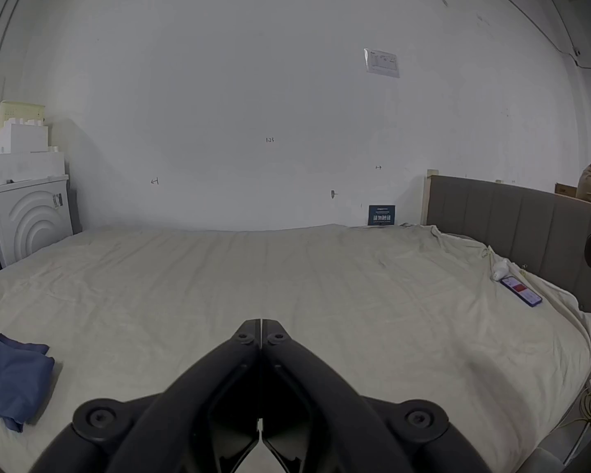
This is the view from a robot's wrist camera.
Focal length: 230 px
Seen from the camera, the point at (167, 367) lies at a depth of 30.7 centimetres.
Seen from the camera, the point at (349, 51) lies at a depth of 101.7 centimetres.
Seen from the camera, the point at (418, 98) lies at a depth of 114.3 centimetres.
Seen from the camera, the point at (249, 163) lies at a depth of 113.5 centimetres.
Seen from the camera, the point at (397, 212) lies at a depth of 132.4 centimetres.
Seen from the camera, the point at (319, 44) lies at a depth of 98.6 centimetres.
